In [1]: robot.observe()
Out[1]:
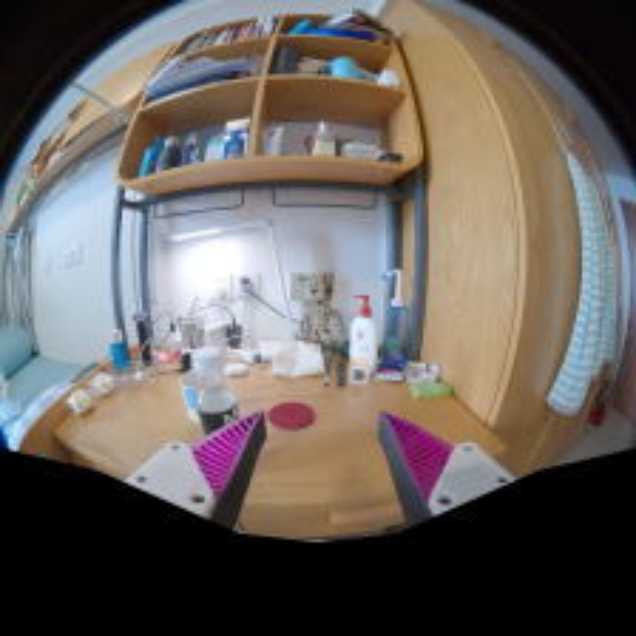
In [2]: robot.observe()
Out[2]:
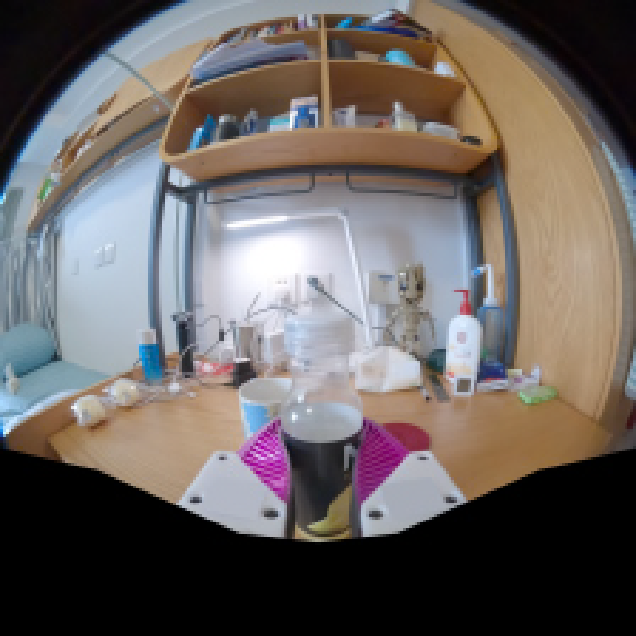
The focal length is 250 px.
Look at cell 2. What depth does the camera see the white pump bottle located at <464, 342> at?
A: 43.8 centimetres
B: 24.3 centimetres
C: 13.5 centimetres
A

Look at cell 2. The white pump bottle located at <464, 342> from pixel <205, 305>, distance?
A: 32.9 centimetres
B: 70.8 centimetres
B

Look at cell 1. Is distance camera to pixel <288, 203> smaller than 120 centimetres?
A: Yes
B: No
A

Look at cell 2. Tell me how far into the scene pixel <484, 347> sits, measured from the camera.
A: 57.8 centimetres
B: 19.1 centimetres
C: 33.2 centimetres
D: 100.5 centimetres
A

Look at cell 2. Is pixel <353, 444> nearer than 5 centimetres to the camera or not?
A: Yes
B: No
B

